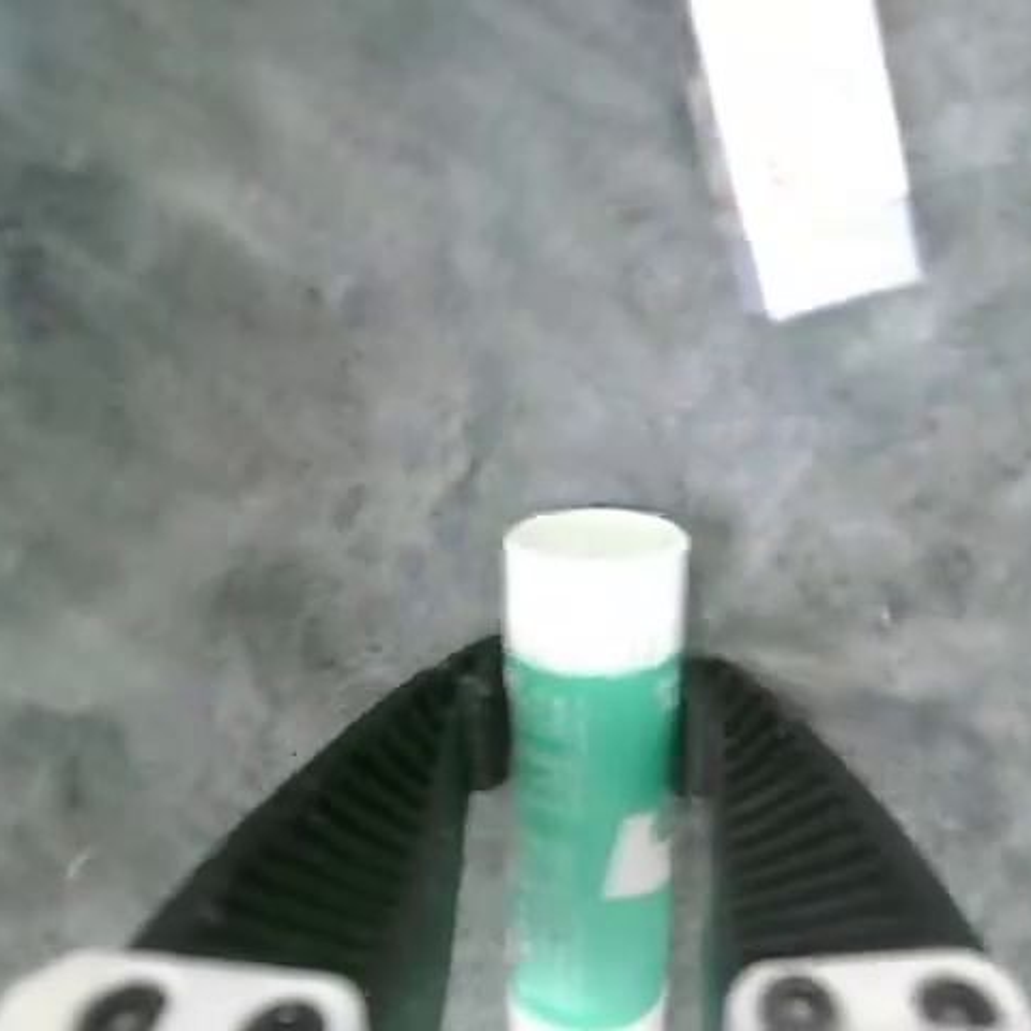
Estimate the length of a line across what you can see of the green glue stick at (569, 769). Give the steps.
True size ~ 1.9 cm
Edges: (511, 767), (670, 774)
Size in pixels = sqrt((670 - 511)**2 + (774 - 767)**2) = 159 px
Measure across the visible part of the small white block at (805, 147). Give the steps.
True size ~ 2.0 cm
Edges: (718, 164), (899, 130)
Size in pixels = sqrt((899 - 718)**2 + (164 - 130)**2) = 184 px
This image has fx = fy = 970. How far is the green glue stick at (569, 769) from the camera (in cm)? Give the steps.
Depth = focal length * true size / size in pixels = 970 * 1.9 / 159 = 11.6 cm
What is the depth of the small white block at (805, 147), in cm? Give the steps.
Depth = focal length * true size / size in pixels = 970 * 2.0 / 184 = 10.5 cm
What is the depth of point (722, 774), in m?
0.103
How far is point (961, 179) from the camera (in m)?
0.107
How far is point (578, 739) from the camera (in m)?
0.112
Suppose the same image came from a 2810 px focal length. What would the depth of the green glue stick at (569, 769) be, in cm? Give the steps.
Depth = focal length * true size / size in pixels = 2810 * 1.9 / 159 = 33.6 cm
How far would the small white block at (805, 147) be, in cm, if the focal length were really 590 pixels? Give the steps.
Depth = focal length * true size / size in pixels = 590 * 2.0 / 184 = 6.4 cm
